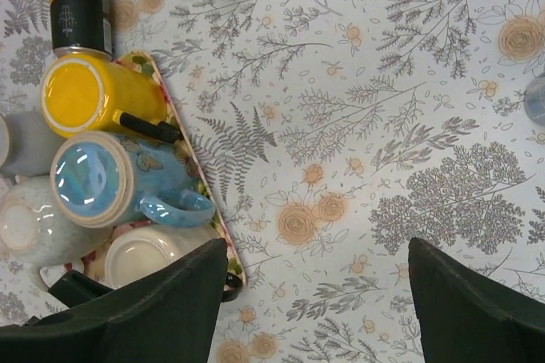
Input: Swinging the camera left or right would put the yellow mug at (x=90, y=92) farther from the centre of view. Which is it?
Output: right
Input: If the floral tray at (x=138, y=61) swapped spots with whatever lies at the centre of the frame, would the centre item head left or right?
Output: left
Input: Sharing only one half of the picture, left or right, which half would mostly show the speckled white mug at (x=38, y=236)?
Output: left
